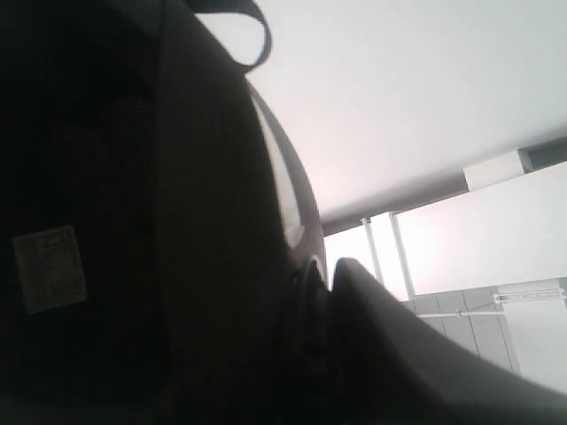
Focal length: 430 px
How much further away from here is the surface at column 408, row 269 than the surface at column 539, row 353, in centimeters? No need to be exact. Say it as you would aloud.
fifty-six centimetres
How far from the camera would you say the surface at column 547, row 329 is, in centimeters? No need to be exact. Say it as you would aloud.
two hundred thirty-six centimetres
Based on this photo, what's the distance between the surface at column 516, row 290 and the surface at column 565, row 338, in centimeters? No need to be exact. Say it as you would aloud.
thirty-three centimetres
What margin of depth does the surface at column 502, row 213 have over the surface at column 357, row 377, in centimeters? No need to be exact. Say it as you would aloud.
two hundred thirty-six centimetres
Q: distance between the surface at column 357, row 377 and the surface at column 547, row 329, in centimeters? No need to be exact. Say it as you would aloud.
two hundred seventy-six centimetres
What's the distance from my viewpoint to the surface at column 565, row 338, in centimeters? No need to be exact. Say it as you would aloud.
two hundred twenty-nine centimetres
